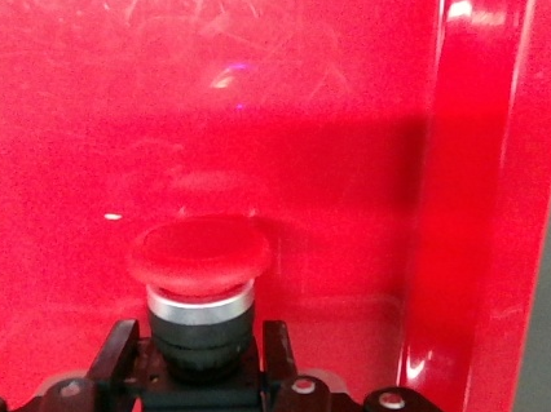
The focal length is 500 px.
* **the red button at pixel [198, 256] span across:** 0.038 metres.
* **the red button at pixel [198, 256] z-depth:** 0.133 metres.
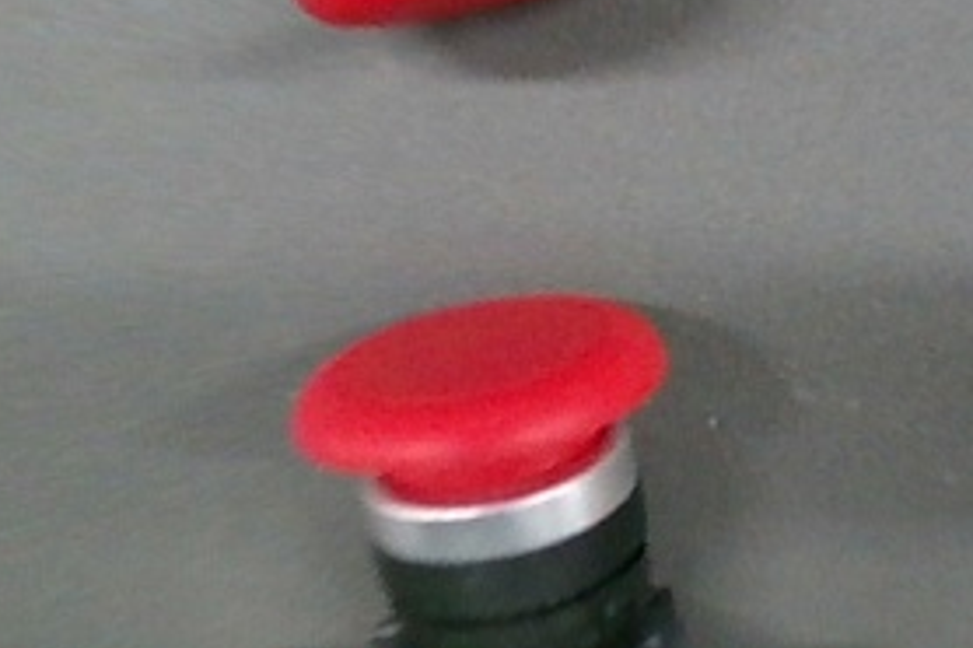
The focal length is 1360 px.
* **the red button at pixel [488, 401] z-depth:** 0.134 metres.
